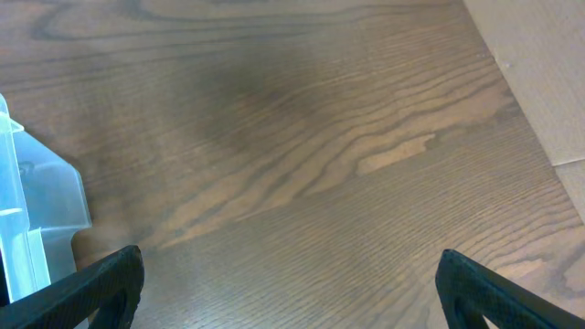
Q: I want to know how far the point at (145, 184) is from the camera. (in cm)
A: 29.8 cm from the camera.
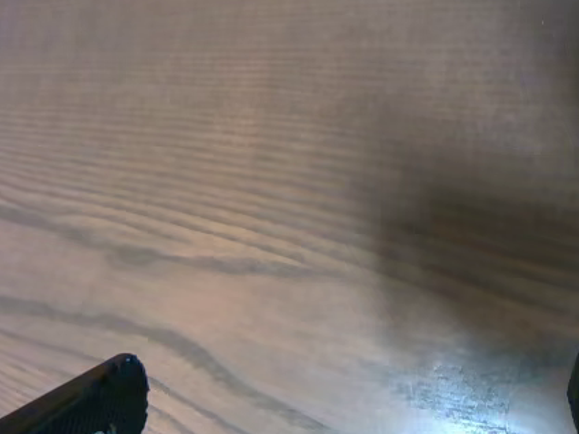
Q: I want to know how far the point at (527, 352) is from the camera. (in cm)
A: 15.8 cm from the camera.
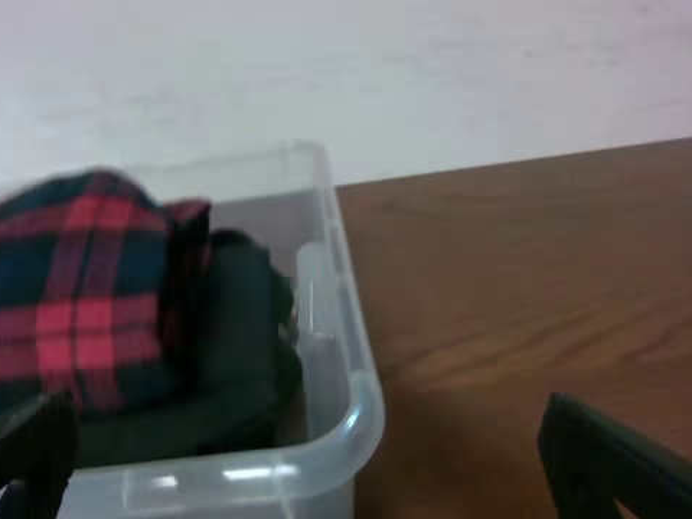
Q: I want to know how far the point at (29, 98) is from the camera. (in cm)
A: 50.2 cm from the camera.
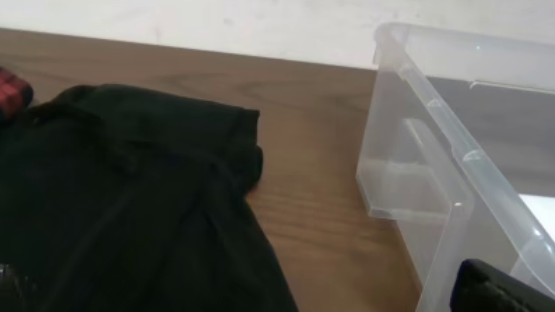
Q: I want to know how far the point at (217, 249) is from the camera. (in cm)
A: 26.0 cm from the camera.
